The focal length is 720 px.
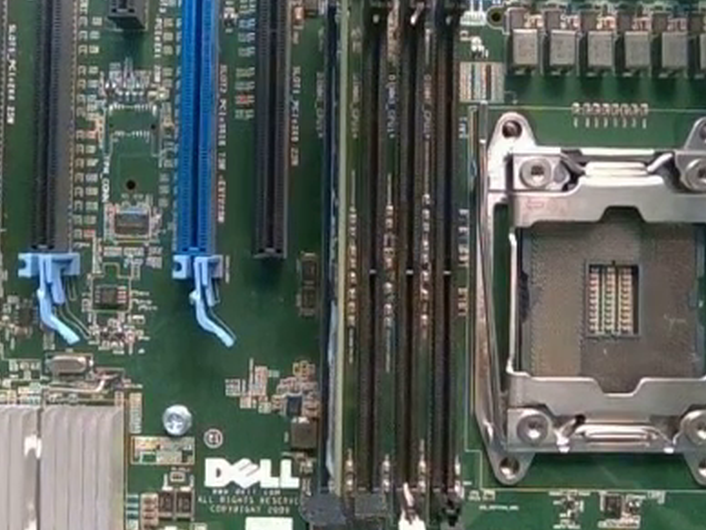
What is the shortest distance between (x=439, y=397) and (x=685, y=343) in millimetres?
71

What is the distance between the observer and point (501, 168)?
0.666 ft

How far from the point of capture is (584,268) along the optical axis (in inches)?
8.02

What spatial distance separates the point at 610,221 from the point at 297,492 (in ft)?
0.38

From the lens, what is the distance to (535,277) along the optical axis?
0.20 metres

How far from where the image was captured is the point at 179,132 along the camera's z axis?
0.634 ft

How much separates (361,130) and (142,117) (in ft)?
0.20

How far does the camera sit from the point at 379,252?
0.662ft

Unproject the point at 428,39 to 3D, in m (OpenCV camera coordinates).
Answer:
(0.021, -0.064, 0.201)

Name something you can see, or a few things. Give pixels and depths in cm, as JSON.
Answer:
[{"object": "empty processor socket", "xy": [617, 288], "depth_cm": 20.5}, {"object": "motherboard", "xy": [133, 343], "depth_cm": 20.0}]

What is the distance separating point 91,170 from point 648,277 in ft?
0.52

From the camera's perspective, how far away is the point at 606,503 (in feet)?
0.68

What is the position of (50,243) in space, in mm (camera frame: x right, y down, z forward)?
(-82, -6, 190)

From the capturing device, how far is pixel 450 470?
202mm

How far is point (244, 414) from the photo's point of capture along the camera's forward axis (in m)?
0.20
